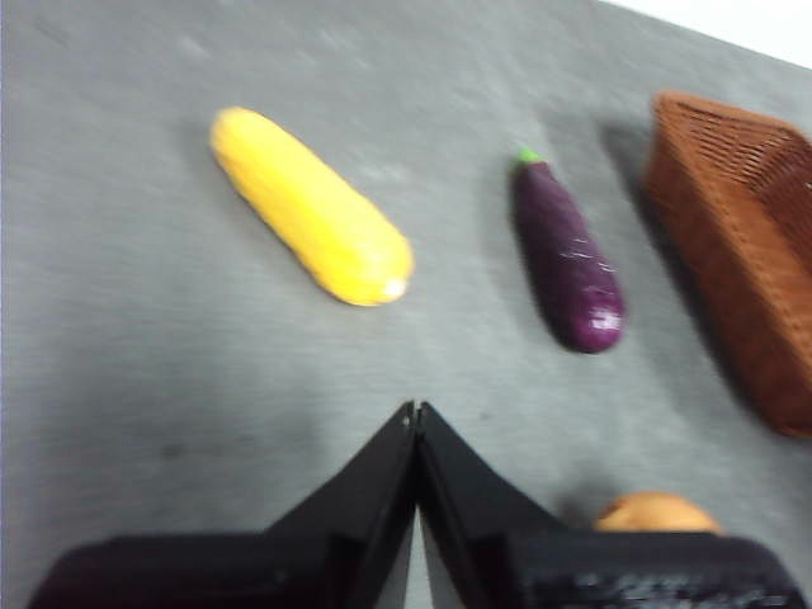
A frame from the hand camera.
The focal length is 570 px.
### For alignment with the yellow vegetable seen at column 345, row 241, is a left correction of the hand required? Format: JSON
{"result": true}

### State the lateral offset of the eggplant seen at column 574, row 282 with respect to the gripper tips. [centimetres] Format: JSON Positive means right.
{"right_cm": 9.2}

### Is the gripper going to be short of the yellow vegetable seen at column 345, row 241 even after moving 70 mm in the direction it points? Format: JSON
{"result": true}

